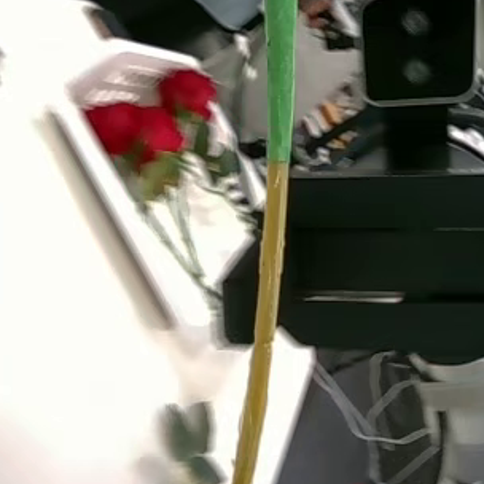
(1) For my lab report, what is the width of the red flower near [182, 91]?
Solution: I'd estimate 8.3 cm.
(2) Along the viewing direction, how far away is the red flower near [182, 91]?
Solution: That's 88.9 cm.
